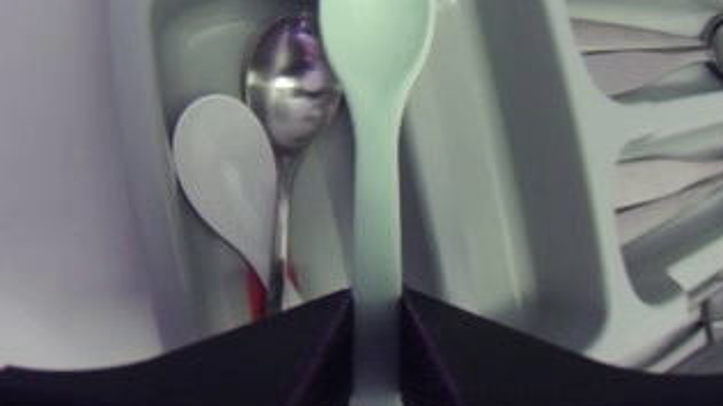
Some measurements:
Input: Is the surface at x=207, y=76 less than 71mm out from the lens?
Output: no
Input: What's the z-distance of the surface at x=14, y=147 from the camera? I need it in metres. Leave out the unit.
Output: 0.127
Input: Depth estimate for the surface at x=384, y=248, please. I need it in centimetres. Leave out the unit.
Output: 10.6
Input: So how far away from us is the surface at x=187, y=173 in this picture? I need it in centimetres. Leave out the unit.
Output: 13.5
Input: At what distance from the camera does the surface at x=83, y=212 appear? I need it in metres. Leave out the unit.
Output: 0.134
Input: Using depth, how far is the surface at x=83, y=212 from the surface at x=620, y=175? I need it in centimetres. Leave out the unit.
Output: 19.4
